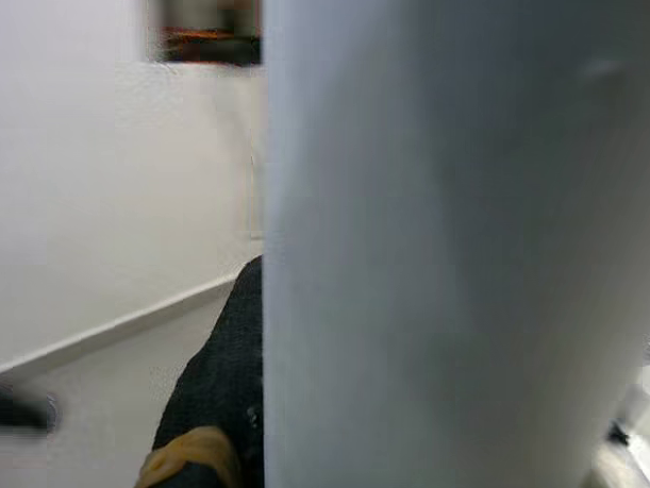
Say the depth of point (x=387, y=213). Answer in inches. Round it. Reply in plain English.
The camera sees point (x=387, y=213) at a depth of 2 inches.
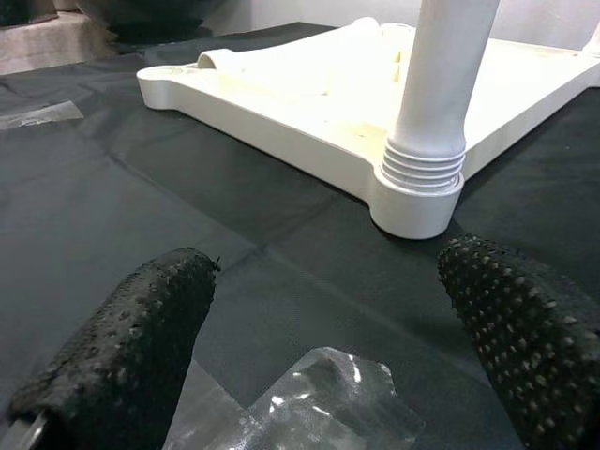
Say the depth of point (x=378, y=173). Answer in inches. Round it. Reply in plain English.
The camera sees point (x=378, y=173) at a depth of 9 inches.
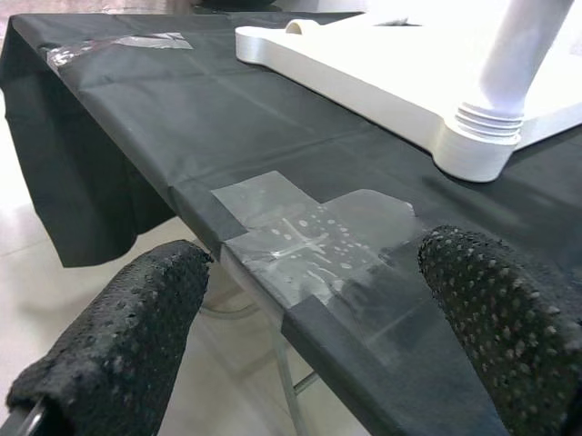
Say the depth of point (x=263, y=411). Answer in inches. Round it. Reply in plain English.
The camera sees point (x=263, y=411) at a depth of 31 inches.
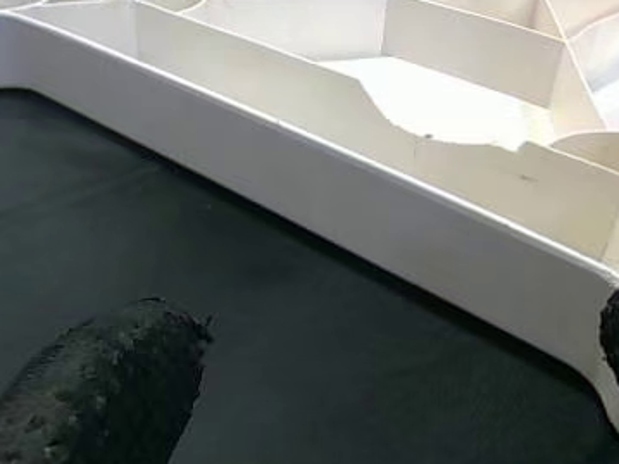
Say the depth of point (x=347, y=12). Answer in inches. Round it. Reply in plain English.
The camera sees point (x=347, y=12) at a depth of 14 inches.
